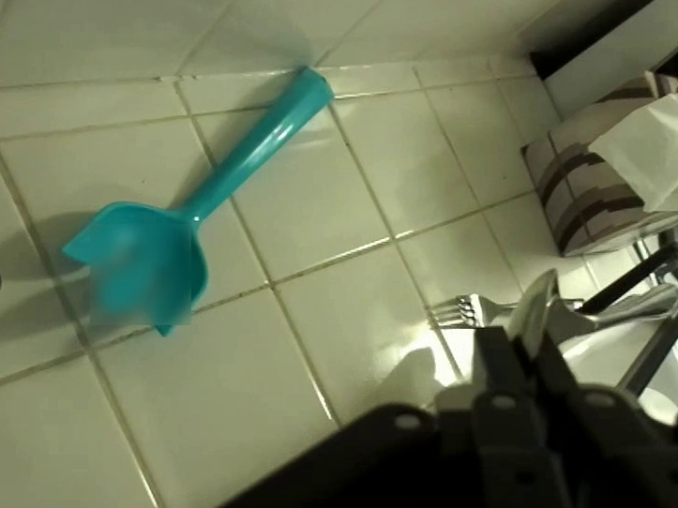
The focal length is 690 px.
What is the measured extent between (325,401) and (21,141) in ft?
0.681

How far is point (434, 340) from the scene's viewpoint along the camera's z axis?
467 mm

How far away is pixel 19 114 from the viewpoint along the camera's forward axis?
1.175ft

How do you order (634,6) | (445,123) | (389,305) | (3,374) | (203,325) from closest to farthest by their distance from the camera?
1. (3,374)
2. (203,325)
3. (389,305)
4. (445,123)
5. (634,6)

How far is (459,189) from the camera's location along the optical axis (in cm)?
54.8

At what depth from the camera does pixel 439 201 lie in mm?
527

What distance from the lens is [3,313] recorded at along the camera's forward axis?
0.317 m

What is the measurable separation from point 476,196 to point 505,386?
444 millimetres

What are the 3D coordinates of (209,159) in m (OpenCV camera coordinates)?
(-0.075, -0.055, 0.415)

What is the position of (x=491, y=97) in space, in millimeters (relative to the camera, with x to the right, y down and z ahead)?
(141, -145, 632)

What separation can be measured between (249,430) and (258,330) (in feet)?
0.186

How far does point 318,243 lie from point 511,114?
0.294 m

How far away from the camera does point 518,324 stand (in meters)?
0.161

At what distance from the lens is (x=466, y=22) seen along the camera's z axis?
0.544 metres

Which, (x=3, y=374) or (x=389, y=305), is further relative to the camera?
(x=389, y=305)

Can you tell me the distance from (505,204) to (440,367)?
18.4 cm

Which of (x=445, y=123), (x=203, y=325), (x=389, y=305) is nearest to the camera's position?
(x=203, y=325)

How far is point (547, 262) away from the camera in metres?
0.585

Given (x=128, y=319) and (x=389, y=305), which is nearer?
(x=128, y=319)

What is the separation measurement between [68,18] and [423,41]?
28.8 centimetres

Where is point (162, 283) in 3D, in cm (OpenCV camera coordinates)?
(-8.9, 1.5, 35.8)

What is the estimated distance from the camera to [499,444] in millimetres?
105

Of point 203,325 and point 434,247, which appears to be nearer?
point 203,325
